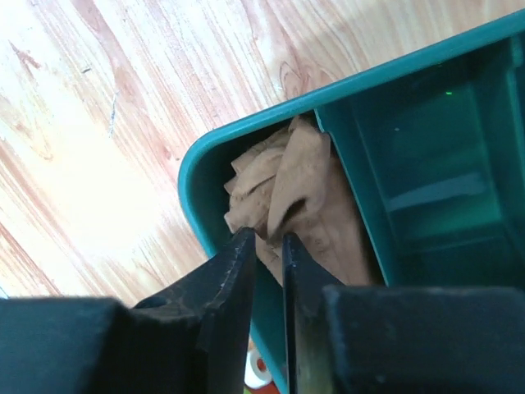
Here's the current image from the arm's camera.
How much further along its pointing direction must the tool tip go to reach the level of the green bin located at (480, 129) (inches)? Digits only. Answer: 2.3
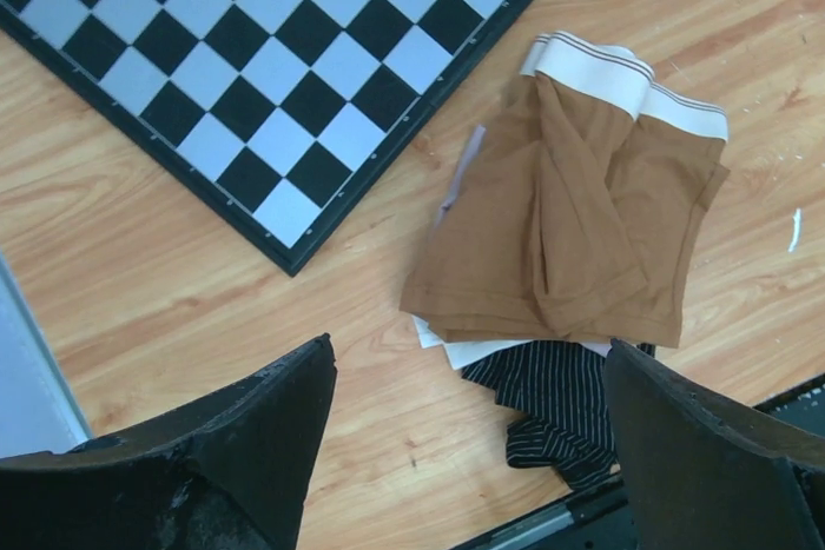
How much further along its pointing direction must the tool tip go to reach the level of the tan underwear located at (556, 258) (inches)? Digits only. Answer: 5.9
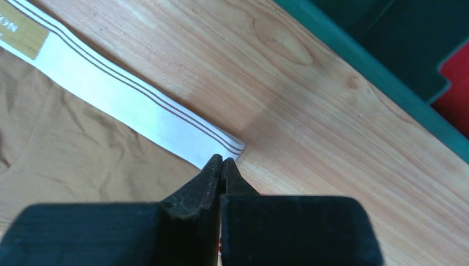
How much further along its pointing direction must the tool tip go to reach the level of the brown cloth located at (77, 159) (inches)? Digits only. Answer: 0.9
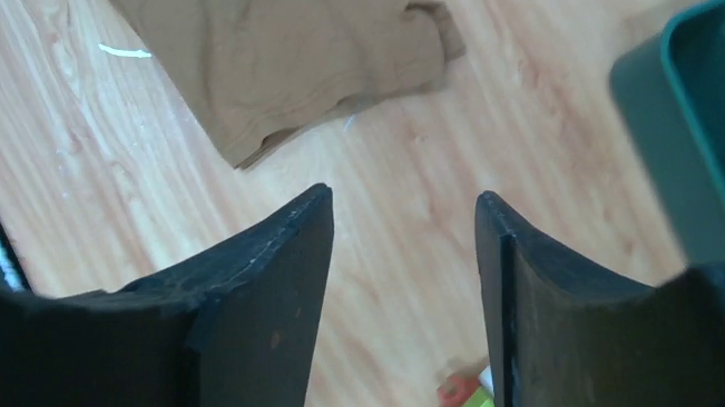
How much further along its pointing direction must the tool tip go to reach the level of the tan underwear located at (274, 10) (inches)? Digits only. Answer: 8.0
